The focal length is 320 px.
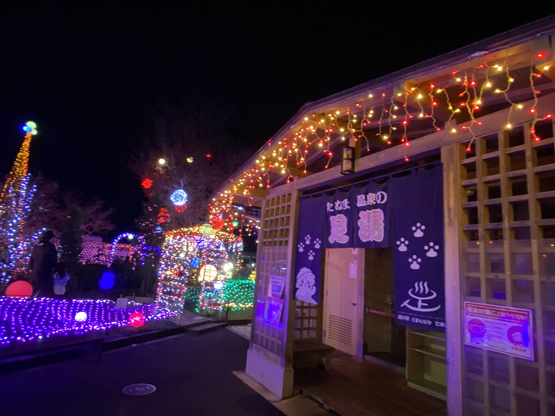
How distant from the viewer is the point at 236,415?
454 centimetres

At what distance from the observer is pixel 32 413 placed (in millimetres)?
4211

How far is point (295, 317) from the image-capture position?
254 inches

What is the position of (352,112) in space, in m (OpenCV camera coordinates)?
(1.05, -1.35, 4.54)

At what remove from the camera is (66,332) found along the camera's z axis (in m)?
7.32

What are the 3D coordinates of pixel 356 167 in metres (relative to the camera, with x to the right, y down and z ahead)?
(1.16, -0.59, 4.70)

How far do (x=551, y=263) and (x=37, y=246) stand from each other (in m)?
11.8

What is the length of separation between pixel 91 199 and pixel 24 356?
72.5ft

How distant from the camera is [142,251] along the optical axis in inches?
680

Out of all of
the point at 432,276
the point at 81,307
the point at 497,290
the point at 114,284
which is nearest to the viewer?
the point at 497,290

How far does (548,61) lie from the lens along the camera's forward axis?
2.49 meters

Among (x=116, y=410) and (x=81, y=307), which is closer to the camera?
(x=116, y=410)

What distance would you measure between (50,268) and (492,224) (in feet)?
36.6

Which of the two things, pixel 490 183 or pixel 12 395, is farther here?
pixel 12 395

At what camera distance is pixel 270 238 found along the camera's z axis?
6.66 m

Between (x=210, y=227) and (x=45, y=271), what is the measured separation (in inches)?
264

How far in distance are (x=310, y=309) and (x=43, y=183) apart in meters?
22.5

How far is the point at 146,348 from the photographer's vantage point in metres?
7.92

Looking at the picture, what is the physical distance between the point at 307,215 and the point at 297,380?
2962 millimetres

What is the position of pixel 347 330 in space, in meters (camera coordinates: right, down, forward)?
(1.69, 2.96, 7.76)

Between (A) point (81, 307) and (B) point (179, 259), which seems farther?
(B) point (179, 259)

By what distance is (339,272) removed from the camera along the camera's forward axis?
8453 mm

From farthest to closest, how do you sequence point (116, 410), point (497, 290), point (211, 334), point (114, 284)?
point (114, 284) > point (211, 334) > point (116, 410) > point (497, 290)
